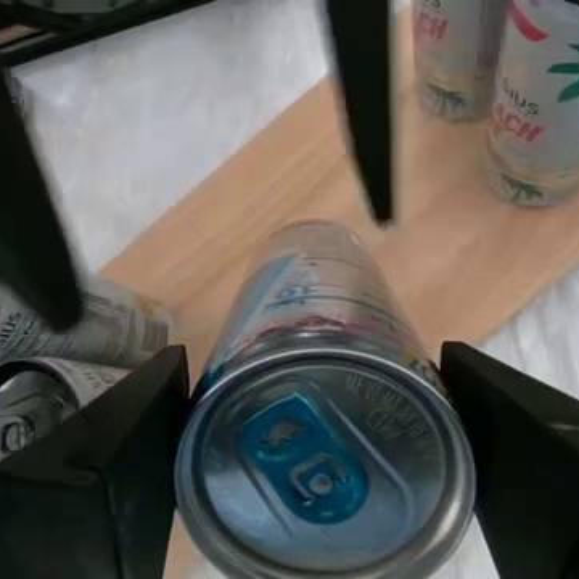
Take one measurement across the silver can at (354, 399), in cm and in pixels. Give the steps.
True span ≈ 4.0 cm
Edges: (197, 399), (446, 399)
Span in the image = 446 - 197 = 249 px
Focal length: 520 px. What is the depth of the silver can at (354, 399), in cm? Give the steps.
Distance = focal length · true span / span in the image = 520 · 4.0 / 249 = 8.4 cm
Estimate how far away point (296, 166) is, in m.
0.340
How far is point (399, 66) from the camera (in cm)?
33.5
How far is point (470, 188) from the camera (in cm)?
30.2
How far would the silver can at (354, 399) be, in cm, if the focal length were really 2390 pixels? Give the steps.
Distance = focal length · true span / span in the image = 2390 · 4.0 / 249 = 38.4 cm
